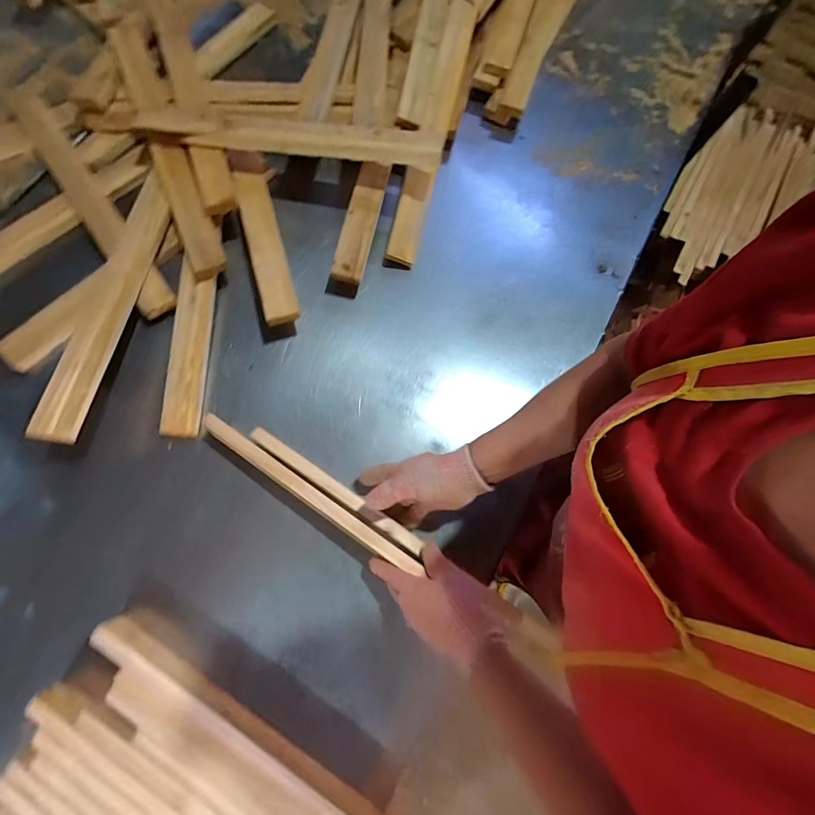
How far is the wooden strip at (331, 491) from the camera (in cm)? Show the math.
Edges: (252, 429), (422, 553)
True size ≈ 29.1 cm
Size in pixels = √((422 - 252)² + (553 - 429)²) = 210 px
Focal length ≈ 390 px
Distance from the camera = focal length · true size / size in pixels = 390 · 29.1 / 210 = 54.0 cm
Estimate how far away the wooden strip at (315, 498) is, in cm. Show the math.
Edges: (205, 415), (424, 570)
True size ≈ 36.8 cm
Size in pixels = √((424 - 205)² + (570 - 415)²) = 268 px
Distance from the camera = focal length · true size / size in pixels = 390 · 36.8 / 268 = 53.6 cm
